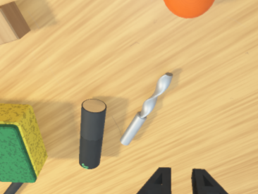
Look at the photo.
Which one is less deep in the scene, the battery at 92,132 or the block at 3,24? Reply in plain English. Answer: It looks like the block is nearer.
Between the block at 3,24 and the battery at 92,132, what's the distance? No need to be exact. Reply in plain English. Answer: ~0.10m
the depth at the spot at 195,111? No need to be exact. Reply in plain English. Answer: Depth: 0.23m.
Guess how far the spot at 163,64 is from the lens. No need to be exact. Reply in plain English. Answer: Looks like 0.21m.
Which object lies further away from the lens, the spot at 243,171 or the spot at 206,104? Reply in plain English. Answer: The spot at 243,171.
